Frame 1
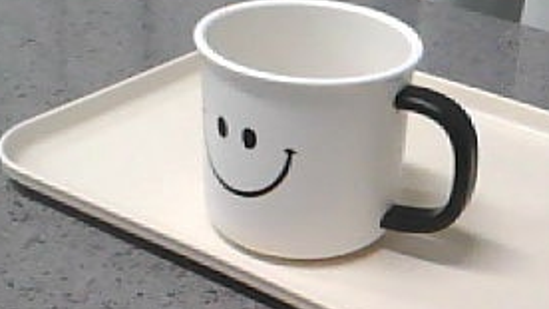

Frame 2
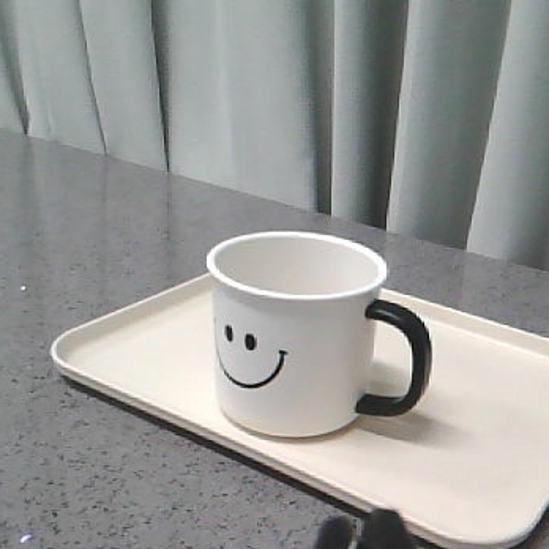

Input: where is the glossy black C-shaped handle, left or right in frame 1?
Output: right
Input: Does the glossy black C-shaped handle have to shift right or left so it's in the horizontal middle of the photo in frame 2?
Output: left
